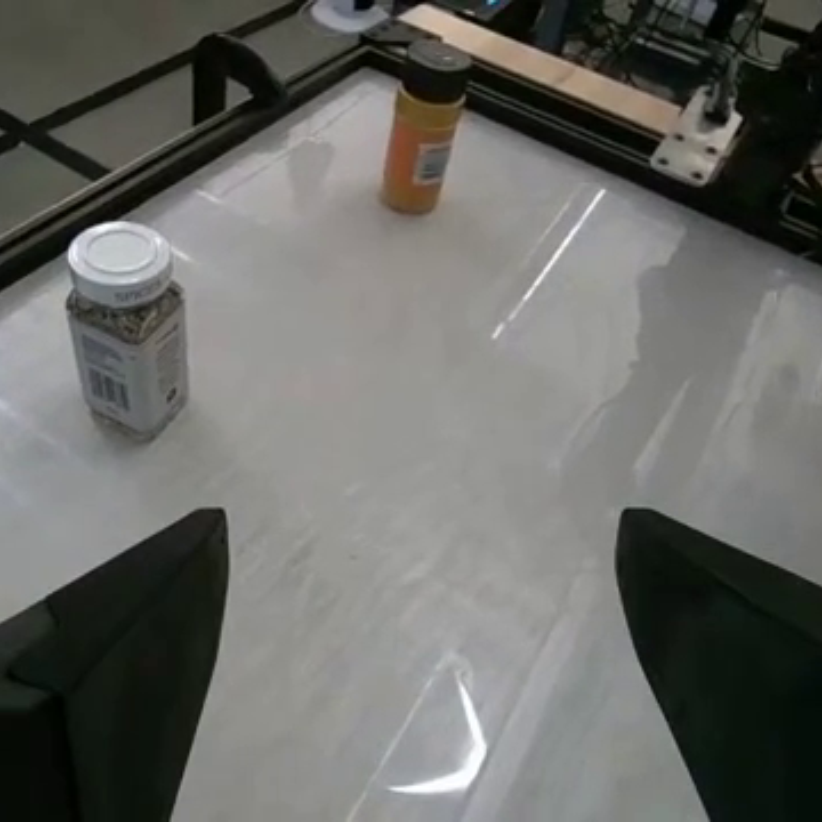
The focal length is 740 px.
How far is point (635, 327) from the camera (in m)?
0.52
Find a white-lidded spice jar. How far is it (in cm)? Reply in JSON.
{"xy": [126, 300], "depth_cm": 32.3}
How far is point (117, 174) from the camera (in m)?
0.52
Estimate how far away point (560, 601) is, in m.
0.37
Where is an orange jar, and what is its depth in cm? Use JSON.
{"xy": [437, 65], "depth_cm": 48.8}
